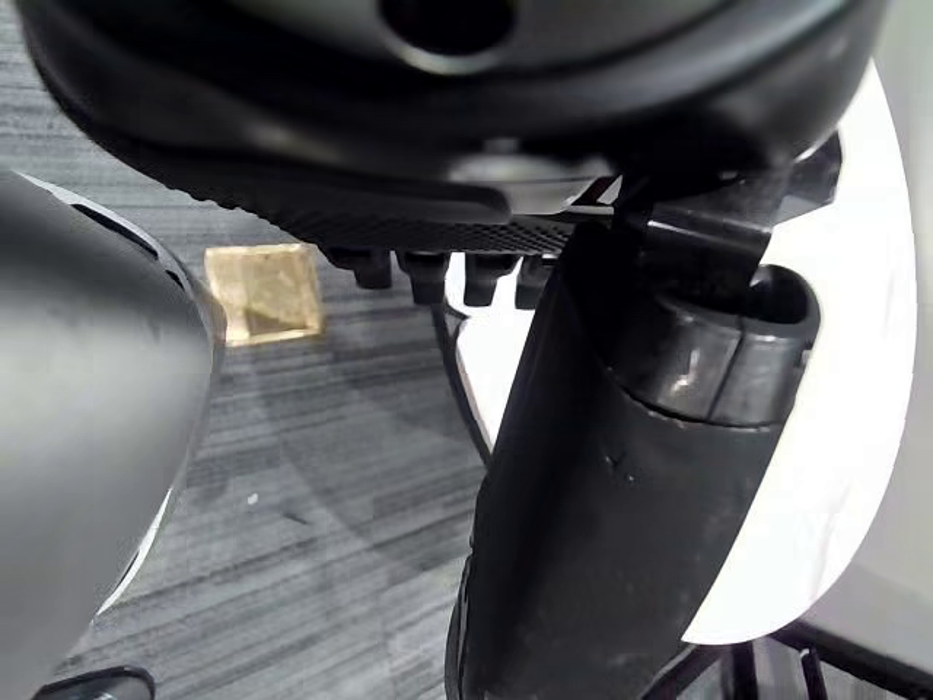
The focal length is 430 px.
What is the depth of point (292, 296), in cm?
60.1
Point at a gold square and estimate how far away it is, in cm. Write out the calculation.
Location: (263, 292)
Edges: (256, 246), (272, 342)
Span in pixels = sqrt((272 - 256)^2 + (342 - 246)^2) = 97 px
Real span ≈ 13.0 cm
Depth = focal length * real span / span in pixels = 430 * 13.0 / 97 = 57.6 cm
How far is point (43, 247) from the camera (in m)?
0.109
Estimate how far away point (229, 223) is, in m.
0.572
